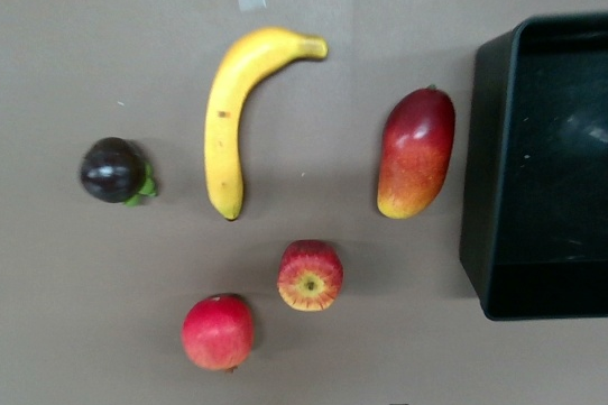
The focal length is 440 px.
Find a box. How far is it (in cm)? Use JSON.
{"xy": [552, 246], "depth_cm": 46.1}
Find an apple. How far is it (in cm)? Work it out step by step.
Position in the image: (311, 274)
Edge pixels: (310, 240), (310, 310)
Span in pixels = 310 - 240 = 70 px
Physical span ~ 7.1 cm
Depth = focal length * physical span / span in pixels = 440 * 7.1 / 70 = 44.6 cm
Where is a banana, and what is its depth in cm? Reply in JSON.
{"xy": [263, 51], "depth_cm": 37.7}
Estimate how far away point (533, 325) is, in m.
0.496
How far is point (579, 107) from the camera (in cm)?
41.0
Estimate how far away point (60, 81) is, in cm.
42.3
